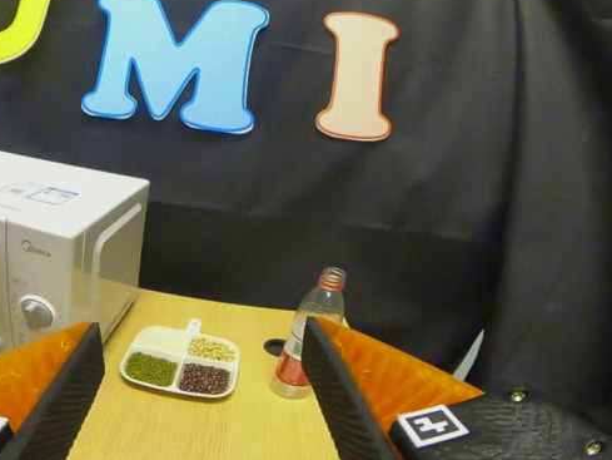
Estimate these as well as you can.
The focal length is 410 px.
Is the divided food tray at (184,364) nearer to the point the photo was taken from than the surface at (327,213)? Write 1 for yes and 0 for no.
1

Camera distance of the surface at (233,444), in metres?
about 0.387 m

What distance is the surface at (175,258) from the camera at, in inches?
about 30.2 in

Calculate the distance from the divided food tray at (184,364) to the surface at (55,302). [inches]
about 8.5 in

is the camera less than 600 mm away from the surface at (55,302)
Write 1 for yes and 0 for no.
1

